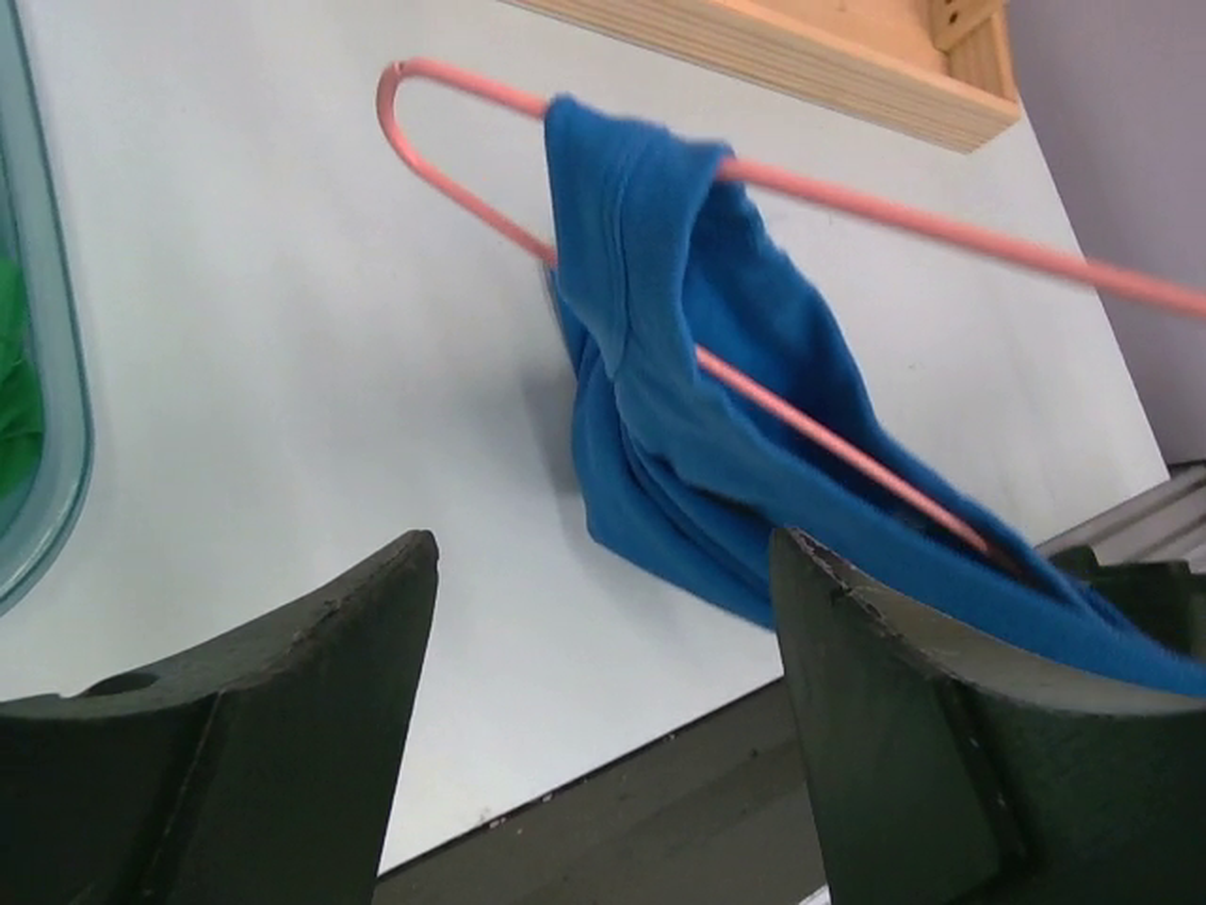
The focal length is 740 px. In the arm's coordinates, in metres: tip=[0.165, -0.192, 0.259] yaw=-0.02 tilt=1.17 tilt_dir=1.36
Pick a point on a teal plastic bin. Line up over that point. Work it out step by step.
Teal plastic bin: at (40, 510)
Where the gripper would land: (407, 607)
Offset right in the image ~ -0.162 m
Offset up in the image ~ 0.040 m
Image right, in the arm's axes = (cos(yaw), sin(yaw)) = (cos(-0.02), sin(-0.02)) = (1.000, -0.020)
Image up, in the arm's axes = (-sin(yaw), cos(yaw)) = (0.020, 1.000)
Move = offset right * image right + offset up * image up = -0.162 * (1.000, -0.020) + 0.040 * (0.020, 1.000) = (-0.161, 0.043) m
New position = tip + move = (0.165, -0.192) + (-0.161, 0.043) = (0.004, -0.149) m
Distance to move = sqrt((-0.161)**2 + 0.043**2) = 0.167 m
Lined up already (within 0.02 m)? 0.167 >= 0.02, so no
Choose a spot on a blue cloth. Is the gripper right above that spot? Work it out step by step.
Blue cloth: at (668, 259)
Where the gripper would land: (407, 607)
Offset right in the image ~ 0.013 m
Offset up in the image ~ 0.062 m
Image right, in the arm's axes = (cos(yaw), sin(yaw)) = (cos(-0.02), sin(-0.02)) = (1.000, -0.020)
Image up, in the arm's axes = (-sin(yaw), cos(yaw)) = (0.020, 1.000)
Move = offset right * image right + offset up * image up = 0.013 * (1.000, -0.020) + 0.062 * (0.020, 1.000) = (0.014, 0.062) m
New position = tip + move = (0.165, -0.192) + (0.014, 0.062) = (0.179, -0.130) m
Distance to move = sqrt(0.014**2 + 0.062**2) = 0.064 m
Lined up (within 0.02 m)? 0.064 >= 0.02, so no
